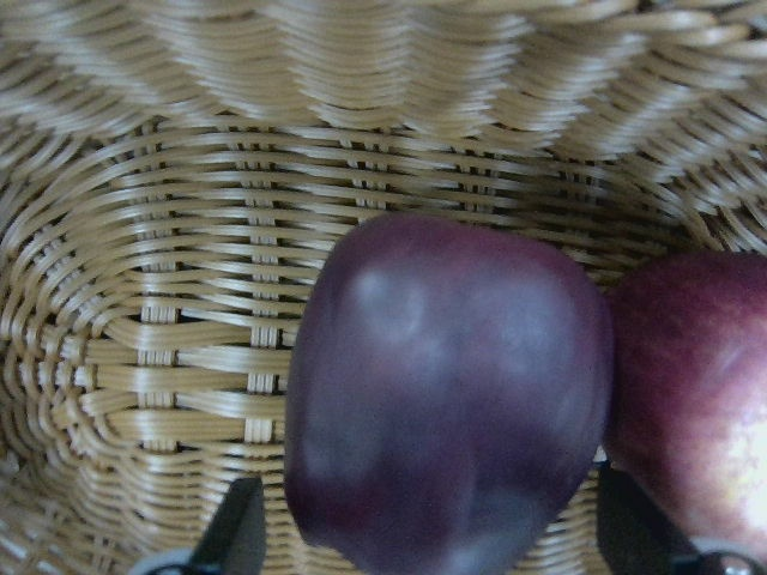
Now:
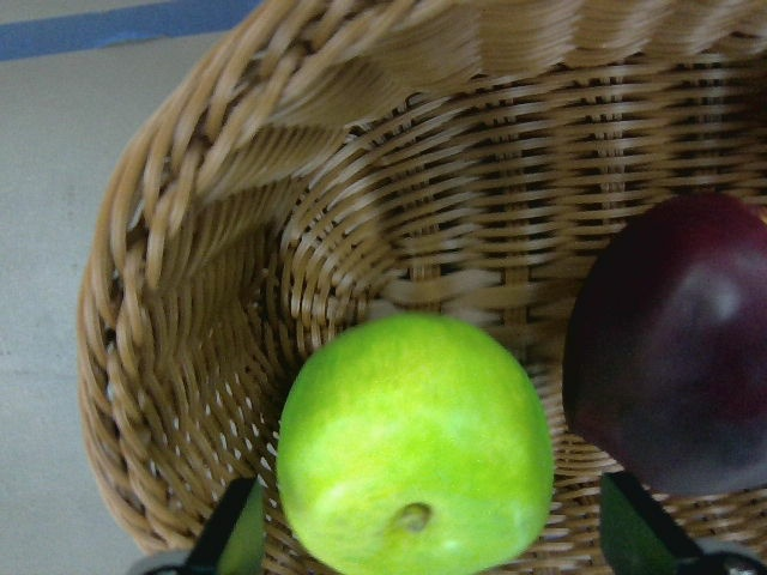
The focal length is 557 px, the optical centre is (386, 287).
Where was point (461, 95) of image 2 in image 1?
[216, 131]
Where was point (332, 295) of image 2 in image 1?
[50, 322]
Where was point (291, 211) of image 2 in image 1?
[15, 215]
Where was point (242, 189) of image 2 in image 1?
out of view
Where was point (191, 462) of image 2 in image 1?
out of view
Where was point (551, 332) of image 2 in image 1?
hidden
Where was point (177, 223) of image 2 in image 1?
out of view
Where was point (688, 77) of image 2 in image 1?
[460, 161]
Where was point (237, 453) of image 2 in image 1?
out of view
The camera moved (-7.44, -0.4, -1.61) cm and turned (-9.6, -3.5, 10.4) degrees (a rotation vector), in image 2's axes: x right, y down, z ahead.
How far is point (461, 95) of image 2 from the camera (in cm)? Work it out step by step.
Match in image 1: (216, 131)
Lens distortion: small
Corrected for the turn = (216, 131) rotated by (9.6, 3.5, -10.4) degrees = (209, 62)
Shift in x = 209 - 461 = -252 px
Pixels from centre = 209 - 386 = -177 px
Depth = (focal length * move right - pixels from centre * move ahead) / shift = (557 * (-7.44) - (-177) * (-1.61)) / (-252) = (-4144.08 - 284.97) / (-252) = -4429.05 / (-252) = 17.6 cm
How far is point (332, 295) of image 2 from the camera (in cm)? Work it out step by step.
Match in image 1: (50, 322)
Lens distortion: small
Corrected for the turn = (50, 322) rotated by (9.6, 3.5, -10.4) degrees = (99, 284)
Shift in x = 99 - 332 = -233 px
Pixels from centre = 99 - 386 = -287 px
Depth = (focal length * move right - pixels from centre * move ahead) / shift = (557 * (-7.44) - (-287) * (-1.61)) / (-233) = (-4144.08 - 462.07) / (-233) = -4606.15 / (-233) = 19.8 cm
